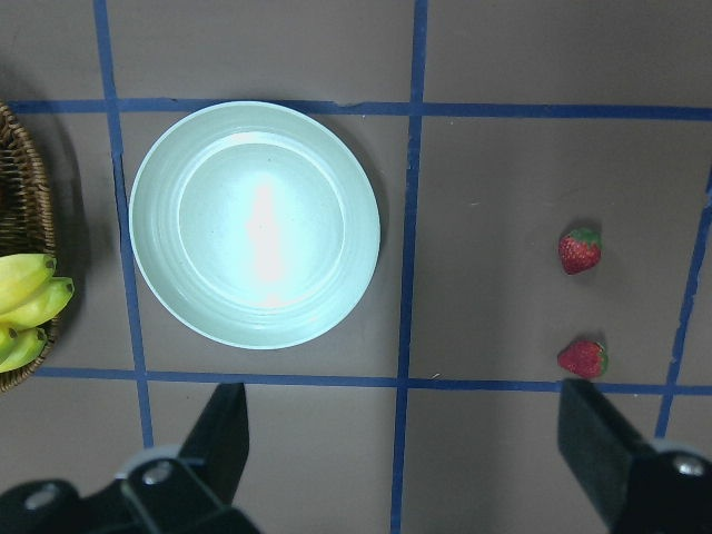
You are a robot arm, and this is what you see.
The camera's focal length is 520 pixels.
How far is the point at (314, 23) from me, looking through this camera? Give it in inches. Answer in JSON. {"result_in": 15.2}
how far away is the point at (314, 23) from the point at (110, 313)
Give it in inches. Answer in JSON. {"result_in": 11.7}
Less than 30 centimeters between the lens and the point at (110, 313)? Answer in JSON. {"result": false}
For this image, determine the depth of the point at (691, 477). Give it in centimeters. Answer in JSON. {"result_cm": 9.4}
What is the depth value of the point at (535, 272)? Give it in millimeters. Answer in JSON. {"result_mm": 438}
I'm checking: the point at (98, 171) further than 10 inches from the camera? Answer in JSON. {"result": true}
